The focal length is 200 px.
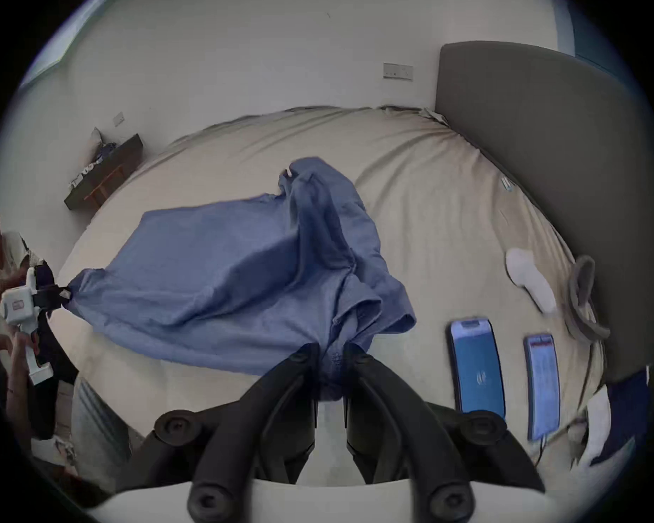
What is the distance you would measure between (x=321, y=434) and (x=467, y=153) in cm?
86.3

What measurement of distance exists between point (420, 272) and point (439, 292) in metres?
0.039

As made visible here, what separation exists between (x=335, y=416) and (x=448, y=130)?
1.111 metres

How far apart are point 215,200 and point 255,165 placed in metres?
0.172

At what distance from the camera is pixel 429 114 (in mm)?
855

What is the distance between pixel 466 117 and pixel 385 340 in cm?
101.7

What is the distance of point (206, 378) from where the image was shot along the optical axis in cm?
19.5

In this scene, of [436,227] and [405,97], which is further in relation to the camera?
[405,97]

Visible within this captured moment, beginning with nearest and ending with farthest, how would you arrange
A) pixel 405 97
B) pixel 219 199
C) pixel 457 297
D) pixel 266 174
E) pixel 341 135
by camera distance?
pixel 457 297 → pixel 219 199 → pixel 266 174 → pixel 341 135 → pixel 405 97

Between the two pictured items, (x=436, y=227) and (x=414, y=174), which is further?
(x=414, y=174)

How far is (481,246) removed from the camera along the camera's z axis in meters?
0.290

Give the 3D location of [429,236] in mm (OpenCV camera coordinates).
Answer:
(173, -43, 310)

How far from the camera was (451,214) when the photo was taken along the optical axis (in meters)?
0.342

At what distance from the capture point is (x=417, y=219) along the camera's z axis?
33.6cm

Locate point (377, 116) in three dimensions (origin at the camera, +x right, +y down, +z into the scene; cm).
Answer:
(24.7, -72.0, 81.1)

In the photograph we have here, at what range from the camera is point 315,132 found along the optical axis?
66.2 cm

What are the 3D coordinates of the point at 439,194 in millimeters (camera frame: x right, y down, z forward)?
(245, -146, 380)

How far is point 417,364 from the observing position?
0.648ft

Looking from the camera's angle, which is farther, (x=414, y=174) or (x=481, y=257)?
(x=414, y=174)

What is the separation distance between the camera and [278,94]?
933 mm

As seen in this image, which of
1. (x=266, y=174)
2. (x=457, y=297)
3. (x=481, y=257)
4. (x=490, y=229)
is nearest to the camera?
(x=457, y=297)

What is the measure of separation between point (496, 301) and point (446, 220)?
17.6cm

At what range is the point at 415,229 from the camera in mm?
321
